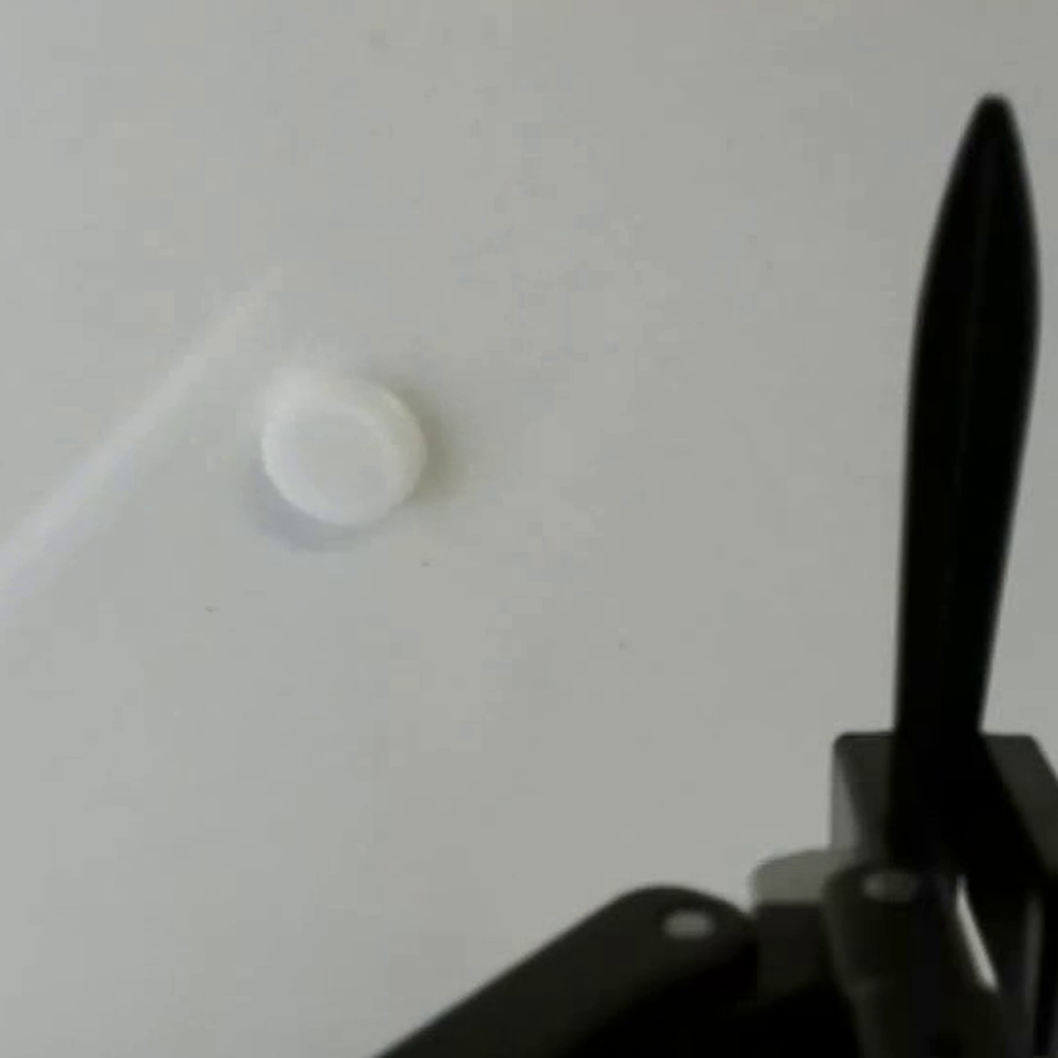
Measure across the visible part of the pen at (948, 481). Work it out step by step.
Actual span ≈ 1.1 cm
Edge pixels: (906, 477), (1016, 488)
Span in pixels = √((1016 − 906)² + (488 − 477)²) = 111 px
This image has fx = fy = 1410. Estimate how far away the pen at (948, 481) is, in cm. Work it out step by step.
Depth = focal length × actual span ÷ span in pixels = 1410 × 1.1 ÷ 111 = 14.0 cm
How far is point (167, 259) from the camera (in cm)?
24.7
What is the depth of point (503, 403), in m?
0.254
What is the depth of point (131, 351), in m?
0.259
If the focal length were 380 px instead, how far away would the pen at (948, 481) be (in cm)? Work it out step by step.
Depth = focal length × actual span ÷ span in pixels = 380 × 1.1 ÷ 111 = 3.8 cm
